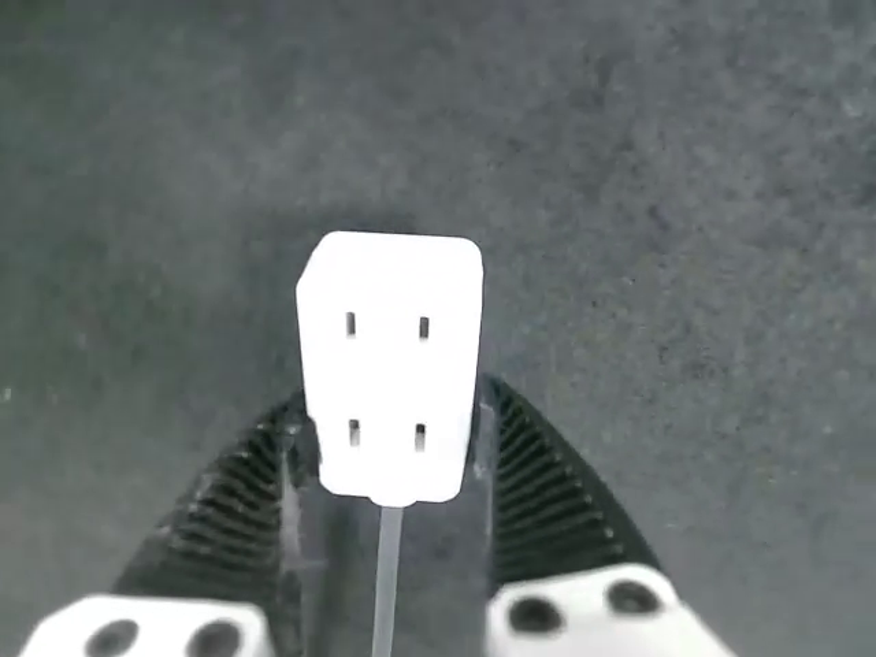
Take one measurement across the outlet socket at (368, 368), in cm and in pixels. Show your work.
Actual span ≈ 3.1 cm
Edges: (301, 365), (475, 375)
Span in pixels = √((475 − 301)² + (375 − 365)²) = 174 px
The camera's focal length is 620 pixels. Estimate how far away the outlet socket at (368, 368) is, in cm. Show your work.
Distance = focal length × actual span ÷ span in pixels = 620 × 3.1 ÷ 174 = 11.0 cm
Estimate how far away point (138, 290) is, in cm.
13.4
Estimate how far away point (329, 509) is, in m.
0.166
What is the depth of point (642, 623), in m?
0.073
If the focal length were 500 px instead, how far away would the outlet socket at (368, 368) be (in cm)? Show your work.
Distance = focal length × actual span ÷ span in pixels = 500 × 3.1 ÷ 174 = 8.9 cm
